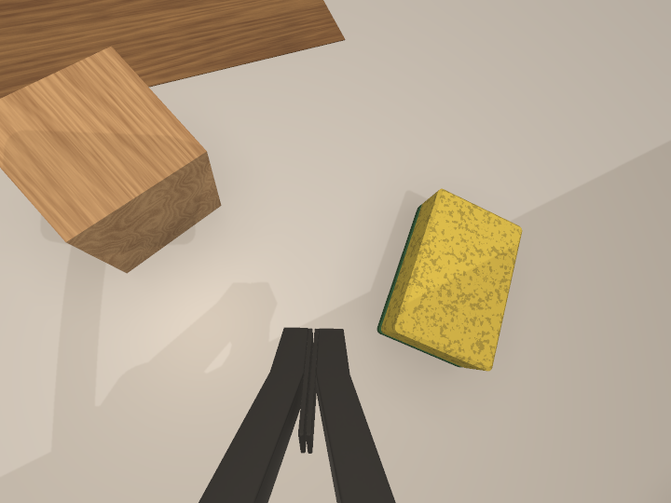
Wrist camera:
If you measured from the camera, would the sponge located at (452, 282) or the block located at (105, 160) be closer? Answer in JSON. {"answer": "block"}
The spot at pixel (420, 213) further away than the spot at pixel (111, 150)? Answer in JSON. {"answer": true}
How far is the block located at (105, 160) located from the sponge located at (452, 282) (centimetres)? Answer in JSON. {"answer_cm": 16.7}
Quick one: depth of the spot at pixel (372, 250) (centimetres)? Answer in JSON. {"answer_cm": 21.0}
